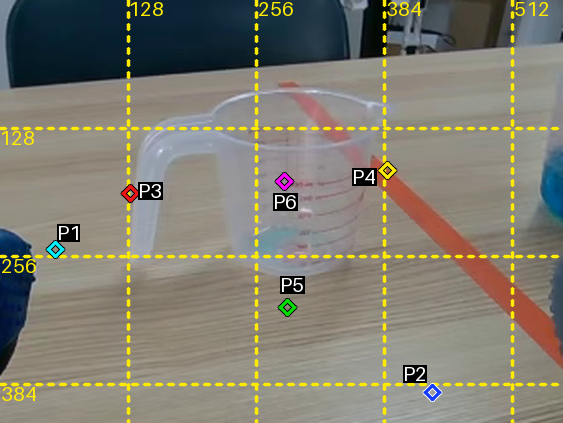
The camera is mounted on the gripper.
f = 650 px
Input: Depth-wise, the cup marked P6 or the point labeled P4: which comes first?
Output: the cup marked P6
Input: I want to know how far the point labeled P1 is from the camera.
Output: 0.389 metres
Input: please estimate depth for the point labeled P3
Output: 0.459 metres
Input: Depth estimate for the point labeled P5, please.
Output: 0.347 metres
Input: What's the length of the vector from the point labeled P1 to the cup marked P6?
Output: 0.158 metres
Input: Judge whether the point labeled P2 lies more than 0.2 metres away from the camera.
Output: yes
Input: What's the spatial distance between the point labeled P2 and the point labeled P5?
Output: 0.090 metres
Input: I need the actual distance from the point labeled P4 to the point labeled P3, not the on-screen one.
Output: 0.196 metres
